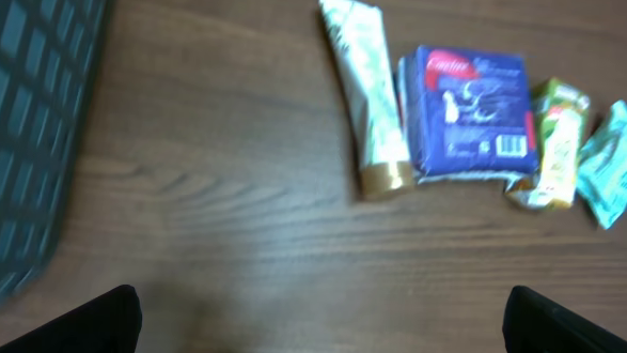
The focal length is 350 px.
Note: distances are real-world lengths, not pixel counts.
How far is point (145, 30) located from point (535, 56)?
450 millimetres

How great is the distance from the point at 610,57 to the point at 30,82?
62.1 cm

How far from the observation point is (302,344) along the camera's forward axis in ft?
1.014

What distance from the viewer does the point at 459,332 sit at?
1.113 feet

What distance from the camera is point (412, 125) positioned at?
33.1 cm

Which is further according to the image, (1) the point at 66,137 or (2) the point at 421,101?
(2) the point at 421,101

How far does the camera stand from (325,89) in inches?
14.35

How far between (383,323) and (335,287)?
5.8 cm

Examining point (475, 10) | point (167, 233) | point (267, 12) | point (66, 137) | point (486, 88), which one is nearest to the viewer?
point (66, 137)

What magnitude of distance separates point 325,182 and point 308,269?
85 millimetres

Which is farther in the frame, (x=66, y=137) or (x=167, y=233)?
(x=167, y=233)

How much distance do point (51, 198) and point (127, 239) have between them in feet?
0.223

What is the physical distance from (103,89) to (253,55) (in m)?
0.145

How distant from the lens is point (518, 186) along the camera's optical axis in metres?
0.365

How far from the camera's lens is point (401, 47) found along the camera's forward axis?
0.393m

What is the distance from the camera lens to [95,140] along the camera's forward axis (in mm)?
311

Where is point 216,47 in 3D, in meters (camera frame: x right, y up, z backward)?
(-0.098, 0.129, -0.351)

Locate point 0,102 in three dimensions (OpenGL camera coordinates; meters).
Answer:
(-0.160, 0.038, -0.178)

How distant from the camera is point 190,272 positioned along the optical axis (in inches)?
11.97

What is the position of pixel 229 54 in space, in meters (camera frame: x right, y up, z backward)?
(-0.085, 0.123, -0.352)

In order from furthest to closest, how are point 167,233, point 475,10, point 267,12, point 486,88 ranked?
point 475,10, point 267,12, point 486,88, point 167,233

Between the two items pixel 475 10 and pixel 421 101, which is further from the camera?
pixel 475 10

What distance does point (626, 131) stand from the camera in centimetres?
39.5
